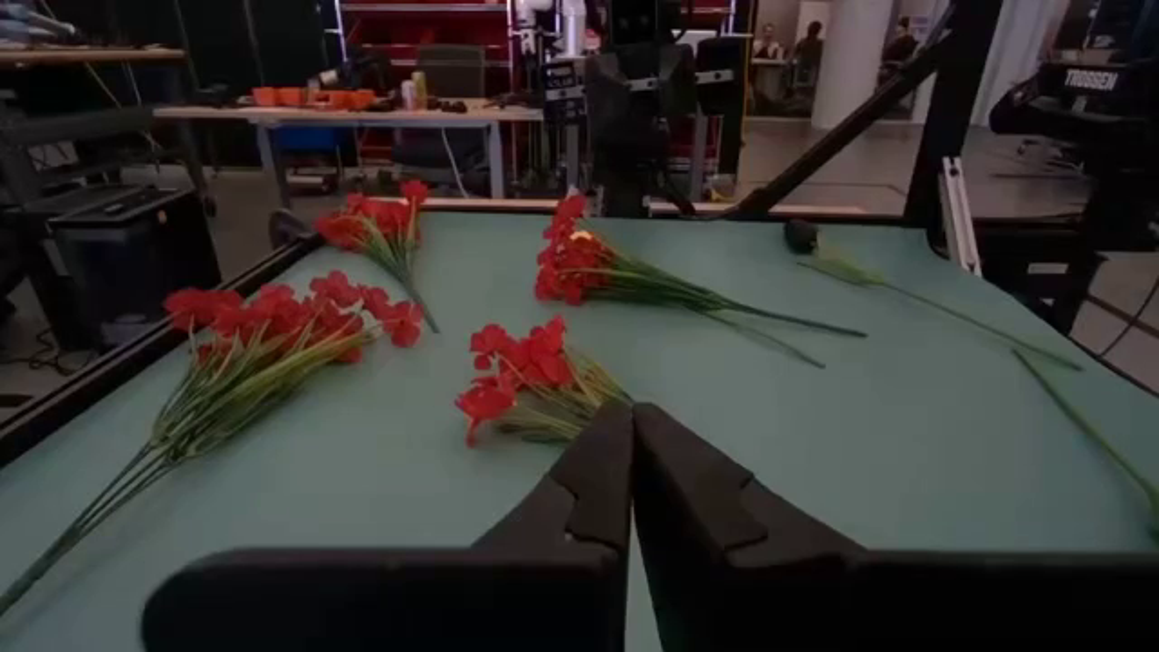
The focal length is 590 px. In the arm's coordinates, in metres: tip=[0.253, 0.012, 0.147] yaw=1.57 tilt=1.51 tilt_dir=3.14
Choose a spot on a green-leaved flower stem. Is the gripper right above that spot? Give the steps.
Green-leaved flower stem: at (1069, 408)
Going straight down, the gripper lands: below the picture
Gap right in the picture ≈ 0.316 m
Gap up in the picture ≈ 0.245 m
Picture right, in the arm's axes = (cos(yaw), sin(yaw)) = (cos(1.57), sin(1.57)) = (0.001, 1.000)
Picture up, in the arm's axes = (-sin(yaw), cos(yaw)) = (-1.000, 0.001)
Move = gap right × picture right + gap up × picture up = 0.316 × (0.001, 1.000) + 0.245 × (-1.000, 0.001) = (-0.245, 0.316) m
Goal = tip + move = (0.253, 0.012) + (-0.245, 0.316) = (0.008, 0.328) m
Length of the move = √((-0.245)² + 0.316²) = 0.400 m
Lined up (within 0.02 m)? 0.400 ≥ 0.02, so no
